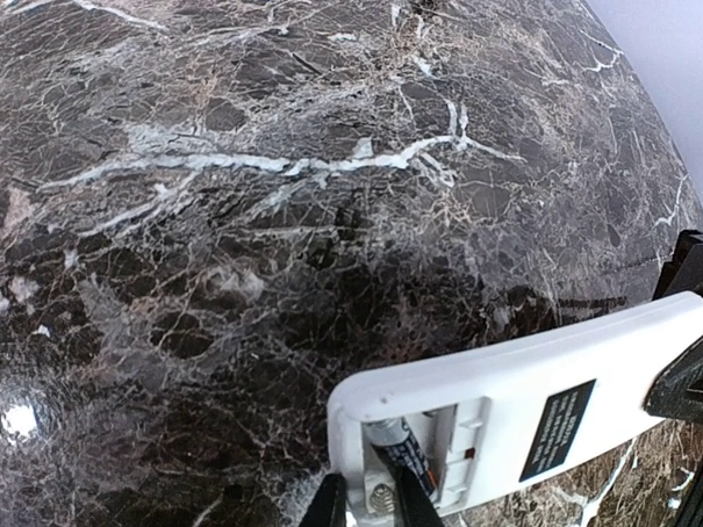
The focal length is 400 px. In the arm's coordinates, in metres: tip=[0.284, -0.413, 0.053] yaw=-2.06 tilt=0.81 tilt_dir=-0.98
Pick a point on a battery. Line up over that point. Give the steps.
Battery: pixel (393, 442)
Spot straight below the gripper: (371, 488)
Offset right in the image ≈ -0.002 m
Offset up in the image ≈ 0.014 m
Image right, in the arm's axes = (cos(yaw), sin(yaw)) = (cos(-2.06), sin(-2.06)) = (-0.470, -0.883)
Image up, in the arm's axes = (-sin(yaw), cos(yaw)) = (0.883, -0.470)
Move = offset right × image right + offset up × image up = -0.002 × (-0.470, -0.883) + 0.014 × (0.883, -0.470) = (0.013, -0.005) m
Goal = tip + move = (0.284, -0.413) + (0.013, -0.005) = (0.297, -0.418) m
Length of the move = √(0.013² + (-0.005)²) = 0.014 m
Lined up already (within 0.02 m)? 0.014 < 0.02, so yes
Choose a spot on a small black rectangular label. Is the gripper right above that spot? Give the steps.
Small black rectangular label: pixel (564, 411)
Spot straight below the gripper: (371, 488)
Offset right in the image ≈ 0.042 m
Offset up in the image ≈ 0.017 m
Image right, in the arm's axes = (cos(yaw), sin(yaw)) = (cos(-2.06), sin(-2.06)) = (-0.470, -0.883)
Image up, in the arm's axes = (-sin(yaw), cos(yaw)) = (0.883, -0.470)
Move = offset right × image right + offset up × image up = 0.042 × (-0.470, -0.883) + 0.017 × (0.883, -0.470) = (-0.005, -0.045) m
Goal = tip + move = (0.284, -0.413) + (-0.005, -0.045) = (0.279, -0.458) m
Length of the move = √((-0.005)² + (-0.045)²) = 0.045 m
Lined up (within 0.02 m)? 0.045 ≥ 0.02, so no
